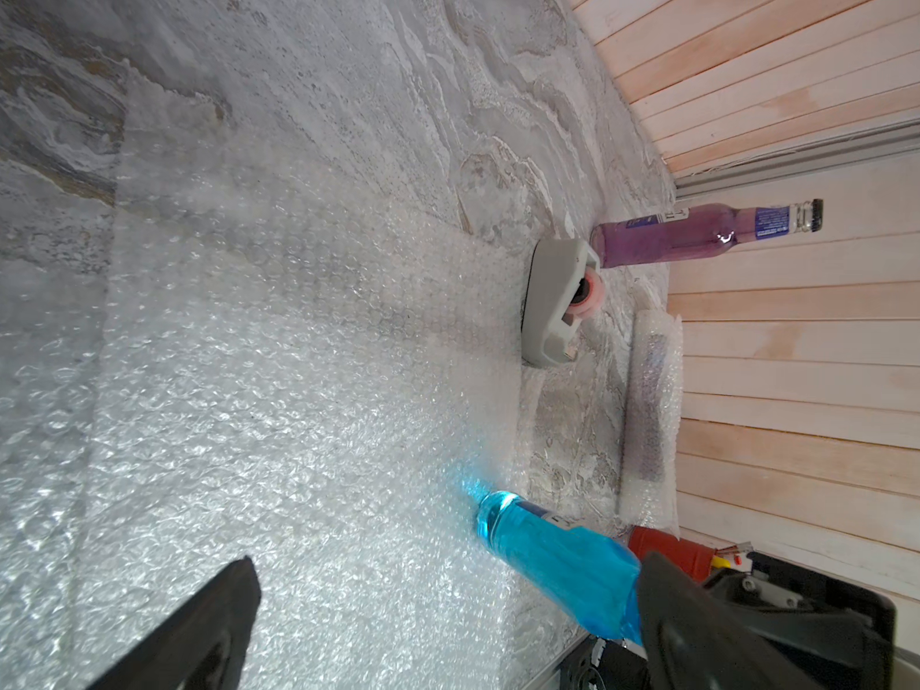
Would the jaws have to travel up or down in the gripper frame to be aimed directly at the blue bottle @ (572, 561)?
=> down
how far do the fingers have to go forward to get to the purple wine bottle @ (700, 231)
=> about 34.8 cm
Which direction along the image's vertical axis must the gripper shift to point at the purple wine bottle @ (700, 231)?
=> up
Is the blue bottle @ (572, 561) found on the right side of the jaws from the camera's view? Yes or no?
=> yes
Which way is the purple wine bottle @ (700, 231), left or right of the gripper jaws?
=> right
